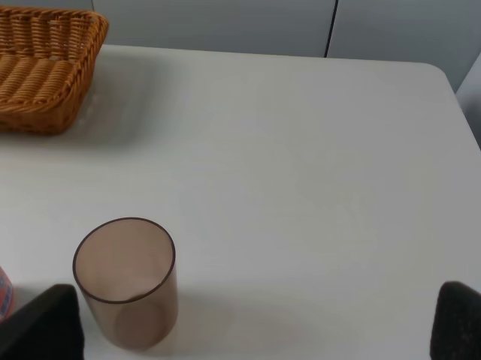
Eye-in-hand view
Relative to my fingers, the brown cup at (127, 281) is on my left.
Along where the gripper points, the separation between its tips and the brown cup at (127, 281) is 218 mm.
